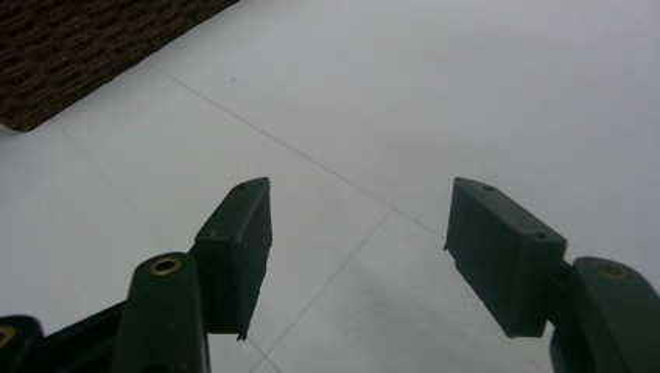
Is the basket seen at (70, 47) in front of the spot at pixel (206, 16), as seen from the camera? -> yes
